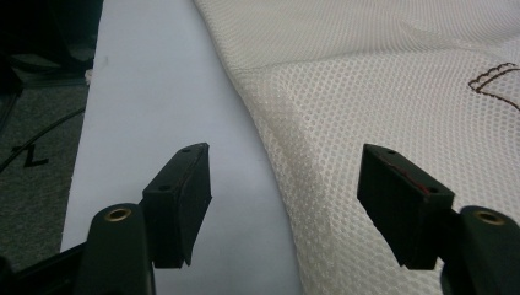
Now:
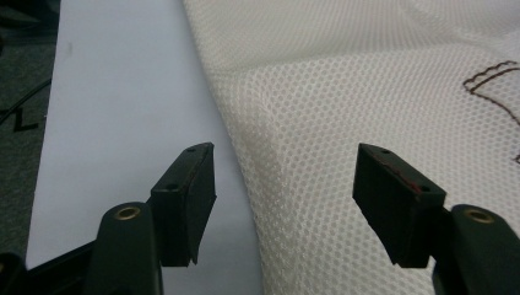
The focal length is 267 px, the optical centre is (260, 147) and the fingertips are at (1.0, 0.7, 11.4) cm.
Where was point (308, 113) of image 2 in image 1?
[329, 105]
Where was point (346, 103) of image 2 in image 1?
[363, 97]
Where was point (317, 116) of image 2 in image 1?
[337, 107]
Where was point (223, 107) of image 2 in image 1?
[250, 100]
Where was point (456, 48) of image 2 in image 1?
[458, 53]
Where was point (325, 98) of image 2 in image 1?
[344, 92]
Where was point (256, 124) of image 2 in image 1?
[284, 113]
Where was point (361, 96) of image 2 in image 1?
[376, 91]
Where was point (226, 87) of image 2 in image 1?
[253, 82]
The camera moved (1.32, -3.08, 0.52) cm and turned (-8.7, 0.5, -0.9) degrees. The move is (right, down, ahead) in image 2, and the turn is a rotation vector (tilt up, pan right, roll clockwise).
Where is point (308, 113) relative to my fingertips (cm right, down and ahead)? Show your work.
Match in image 1: (329, 105)
Lens distortion: small
With the camera's turn undone = (329, 105) rotated by (8.7, -0.5, 0.9) degrees = (330, 63)
Disparity in y = 63 - 113 = -50 px
Pixels from centre = 63 - 147 = -84 px
Depth = (focal length * move down - pixels from centre * move ahead) / disparity = (267 * (-3.08) - (-84) * 0.52) / (-50) = (-822.36 - (-43.68)) / (-50) = -778.68 / (-50) = 15.6 cm
Right of the camera = (x - centre x) * depth / focal length = (308 - 260) * 15.6 / 267 = 2.8 cm
Down from the camera = (y - centre y) * depth / focal length = (113 - 147) * 15.6 / 267 = -2.0 cm
Offset = (right, down, depth) - fingertips = (2.8, -2.0, 15.6) - (1.0, 0.7, 11.4) = (1.8, -2.7, 4.2) cm
Between the fingers? no
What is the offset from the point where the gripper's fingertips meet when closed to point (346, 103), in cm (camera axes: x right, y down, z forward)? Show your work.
Match in image 1: (363, 97)
Lens distortion: small
With the camera's turn undone = (363, 97) rotated by (8.7, -0.5, 0.9) degrees = (366, 55)
Disparity in y = 55 - 103 = -48 px
Pixels from centre = 55 - 147 = -92 px
Depth = (focal length * move down - pixels from centre * move ahead) / disparity = (267 * (-3.08) - (-92) * 0.52) / (-48) = (-822.36 - (-47.84)) / (-48) = -774.52 / (-48) = 16.1 cm
Right of the camera = (x - centre x) * depth / focal length = (346 - 260) * 16.1 / 267 = 5.2 cm
Down from the camera = (y - centre y) * depth / focal length = (103 - 147) * 16.1 / 267 = -2.7 cm
Offset = (right, down, depth) - fingertips = (5.2, -2.7, 16.1) - (1.0, 0.7, 11.4) = (4.2, -3.4, 4.7) cm
Between the fingers? no
